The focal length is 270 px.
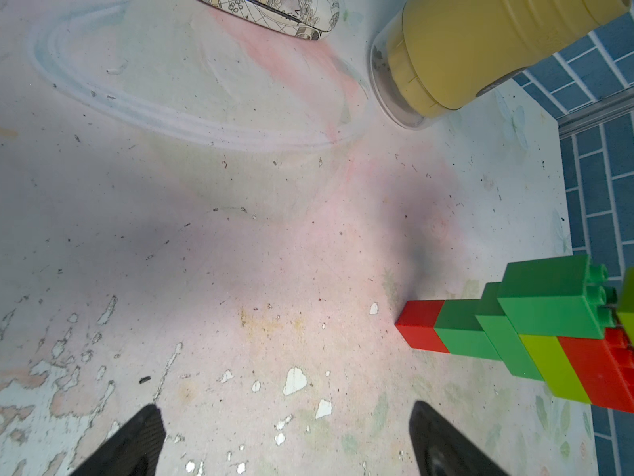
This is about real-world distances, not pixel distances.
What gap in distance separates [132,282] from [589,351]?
10.50 inches

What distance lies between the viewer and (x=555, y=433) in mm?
437

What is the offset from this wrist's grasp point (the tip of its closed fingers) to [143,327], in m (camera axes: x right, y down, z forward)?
(-0.093, -0.006, 0.054)

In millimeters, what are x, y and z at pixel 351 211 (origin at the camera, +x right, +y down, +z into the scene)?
(30, -22, 260)

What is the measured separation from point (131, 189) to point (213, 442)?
15.8 cm

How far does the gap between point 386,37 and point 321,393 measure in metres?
0.316

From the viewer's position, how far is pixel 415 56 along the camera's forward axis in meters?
0.262

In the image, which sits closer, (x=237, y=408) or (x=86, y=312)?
(x=86, y=312)

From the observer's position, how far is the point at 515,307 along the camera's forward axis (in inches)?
7.00

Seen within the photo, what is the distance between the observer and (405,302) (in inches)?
11.13

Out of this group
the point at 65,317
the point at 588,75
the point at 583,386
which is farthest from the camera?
the point at 588,75

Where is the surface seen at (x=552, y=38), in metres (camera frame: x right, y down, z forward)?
(0.164, -0.131, 0.220)

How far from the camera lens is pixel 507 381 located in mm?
376

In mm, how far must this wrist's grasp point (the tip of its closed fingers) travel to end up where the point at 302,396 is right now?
121

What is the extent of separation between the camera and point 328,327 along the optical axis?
0.730 ft

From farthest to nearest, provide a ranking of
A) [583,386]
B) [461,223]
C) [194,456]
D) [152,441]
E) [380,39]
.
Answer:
[461,223] → [380,39] → [583,386] → [194,456] → [152,441]

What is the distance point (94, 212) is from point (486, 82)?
31.8 centimetres

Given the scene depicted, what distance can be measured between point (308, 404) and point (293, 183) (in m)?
0.165

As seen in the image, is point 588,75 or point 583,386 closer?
point 583,386

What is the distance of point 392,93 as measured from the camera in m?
0.292

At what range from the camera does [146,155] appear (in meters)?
0.164

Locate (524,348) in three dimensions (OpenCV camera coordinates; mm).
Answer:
(136, 69, 190)

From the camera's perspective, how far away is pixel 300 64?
25.3cm

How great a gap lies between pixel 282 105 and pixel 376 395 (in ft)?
0.830

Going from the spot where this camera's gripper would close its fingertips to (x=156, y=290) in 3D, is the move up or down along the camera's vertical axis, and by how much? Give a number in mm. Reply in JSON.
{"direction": "up", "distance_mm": 26}

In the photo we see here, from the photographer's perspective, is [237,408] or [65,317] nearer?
[65,317]

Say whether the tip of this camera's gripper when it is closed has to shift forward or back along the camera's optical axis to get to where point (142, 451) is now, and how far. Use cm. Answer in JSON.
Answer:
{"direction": "back", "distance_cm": 2.2}
